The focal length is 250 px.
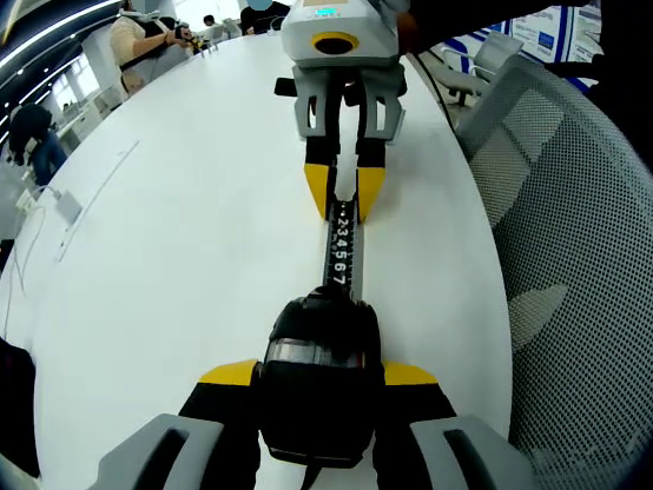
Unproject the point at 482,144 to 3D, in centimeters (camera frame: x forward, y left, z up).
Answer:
(25.3, -19.8, 12.9)

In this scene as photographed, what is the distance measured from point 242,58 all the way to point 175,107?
1.311 feet

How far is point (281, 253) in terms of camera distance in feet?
0.669

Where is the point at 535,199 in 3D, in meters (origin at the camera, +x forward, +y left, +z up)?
(0.177, -0.205, 0.045)

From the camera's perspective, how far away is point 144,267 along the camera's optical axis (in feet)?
0.681

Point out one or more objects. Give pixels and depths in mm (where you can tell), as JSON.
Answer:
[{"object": "mesh chair", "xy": [591, 257]}, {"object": "black tape measure case", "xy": [321, 368], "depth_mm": 74}]

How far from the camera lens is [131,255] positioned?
0.218 meters

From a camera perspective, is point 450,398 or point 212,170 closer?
point 450,398

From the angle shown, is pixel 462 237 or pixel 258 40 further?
pixel 258 40

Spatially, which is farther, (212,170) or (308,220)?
(212,170)

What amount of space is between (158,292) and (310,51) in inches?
9.20

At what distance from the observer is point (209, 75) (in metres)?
0.595

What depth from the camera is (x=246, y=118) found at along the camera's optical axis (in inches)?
13.85

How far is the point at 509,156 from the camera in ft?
0.694

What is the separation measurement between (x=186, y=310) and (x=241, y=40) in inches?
62.55

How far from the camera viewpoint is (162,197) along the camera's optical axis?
265 millimetres

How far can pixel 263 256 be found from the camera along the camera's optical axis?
0.670 feet

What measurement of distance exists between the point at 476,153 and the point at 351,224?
209 millimetres
